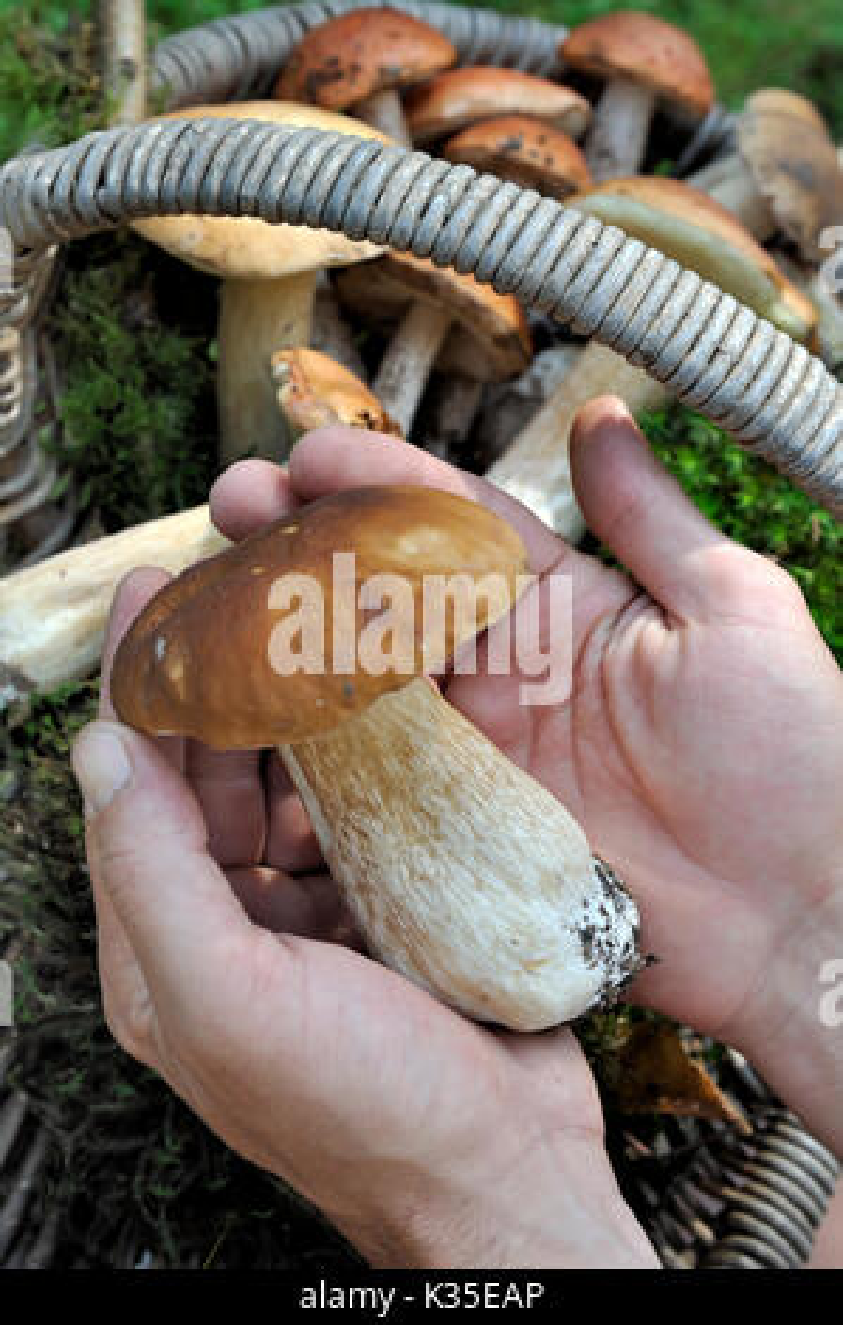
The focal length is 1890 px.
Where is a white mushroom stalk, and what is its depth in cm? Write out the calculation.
Position in the image: (463, 866)
Endpoints: (334, 731), (599, 1005)
Apparent span = √((599 - 334)² + (1005 - 731)²) = 381 px
Real span ≈ 9.3 cm
Distance from the camera = focal length × real span / apparent span = 1890 × 9.3 / 381 = 46.1 cm
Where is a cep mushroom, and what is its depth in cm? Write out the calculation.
Position in the image: (390, 754)
Endpoints: (243, 545), (582, 1013)
Apparent span = √((582 - 243)² + (1013 - 545)²) = 578 px
Real span ≈ 14.0 cm
Distance from the camera = focal length × real span / apparent span = 1890 × 14.0 / 578 = 45.8 cm
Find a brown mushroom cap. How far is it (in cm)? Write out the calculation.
Position in the image: (241, 618)
Endpoints: (117, 709), (500, 520)
Apparent span = √((500 - 117)² + (709 - 520)²) = 427 px
Real span ≈ 9.5 cm
Distance from the camera = focal length × real span / apparent span = 1890 × 9.5 / 427 = 42.0 cm
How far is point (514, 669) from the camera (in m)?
0.547
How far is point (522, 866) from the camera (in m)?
0.462
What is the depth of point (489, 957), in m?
0.455
